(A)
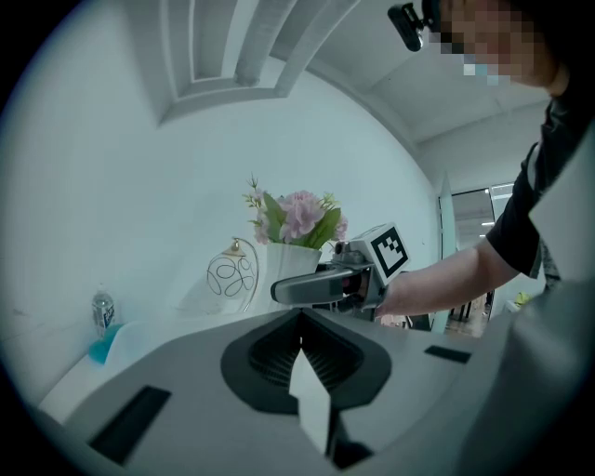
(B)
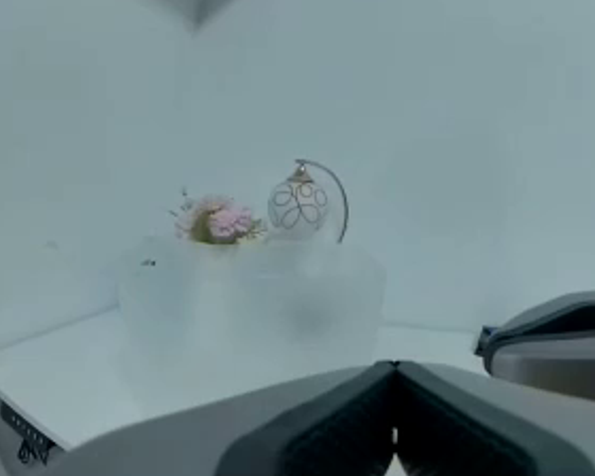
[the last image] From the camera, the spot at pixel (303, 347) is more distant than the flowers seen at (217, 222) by 8.9 centimetres.
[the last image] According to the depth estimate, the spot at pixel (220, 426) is 7.5 centimetres from the camera.
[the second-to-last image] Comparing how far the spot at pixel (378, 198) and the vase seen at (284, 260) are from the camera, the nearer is the vase seen at (284, 260).
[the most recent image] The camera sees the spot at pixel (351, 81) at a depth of 76.8 centimetres.
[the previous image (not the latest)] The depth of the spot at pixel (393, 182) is 100.3 centimetres.
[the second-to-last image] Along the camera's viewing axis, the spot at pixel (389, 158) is 102.0 centimetres out.
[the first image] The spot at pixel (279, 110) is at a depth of 57.7 centimetres.
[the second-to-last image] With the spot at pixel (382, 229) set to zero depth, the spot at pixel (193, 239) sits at 24.4 centimetres.
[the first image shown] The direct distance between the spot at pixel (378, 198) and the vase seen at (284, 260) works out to 97.4 centimetres.
